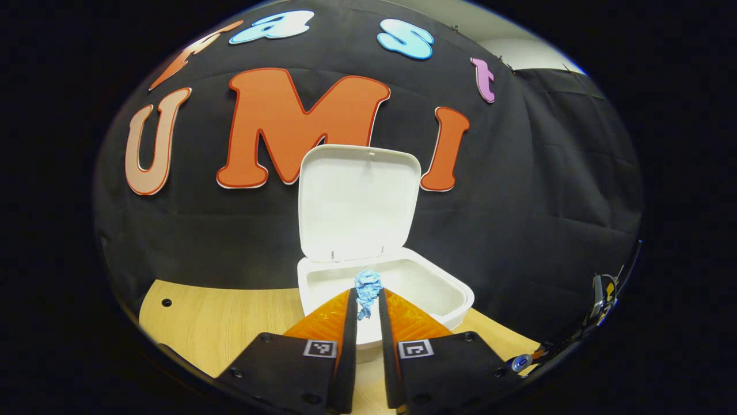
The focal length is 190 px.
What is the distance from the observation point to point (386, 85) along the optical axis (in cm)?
33.2

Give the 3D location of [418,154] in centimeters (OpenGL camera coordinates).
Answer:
(13.0, 16.6, -44.0)

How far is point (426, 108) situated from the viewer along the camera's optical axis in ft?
1.289

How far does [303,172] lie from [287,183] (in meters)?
0.157

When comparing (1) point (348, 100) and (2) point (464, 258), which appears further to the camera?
(2) point (464, 258)

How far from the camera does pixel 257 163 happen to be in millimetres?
308

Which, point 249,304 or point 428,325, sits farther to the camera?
point 249,304

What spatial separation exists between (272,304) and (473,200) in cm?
77.1

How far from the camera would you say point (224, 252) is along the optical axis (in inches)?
13.92

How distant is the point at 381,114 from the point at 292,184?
0.262 meters

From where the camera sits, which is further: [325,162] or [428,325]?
[325,162]

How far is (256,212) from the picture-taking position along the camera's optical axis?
0.352 m

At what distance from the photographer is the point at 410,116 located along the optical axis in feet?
1.272

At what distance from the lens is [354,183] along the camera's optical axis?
0.829 ft

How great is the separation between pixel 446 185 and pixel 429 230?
0.166m

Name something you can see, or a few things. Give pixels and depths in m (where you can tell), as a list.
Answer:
- bin [403,288]: 0.317 m
- crumpled paper [367,287]

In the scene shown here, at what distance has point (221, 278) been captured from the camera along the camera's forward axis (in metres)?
0.373

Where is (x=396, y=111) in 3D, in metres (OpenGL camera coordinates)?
(0.067, 0.267, -0.371)
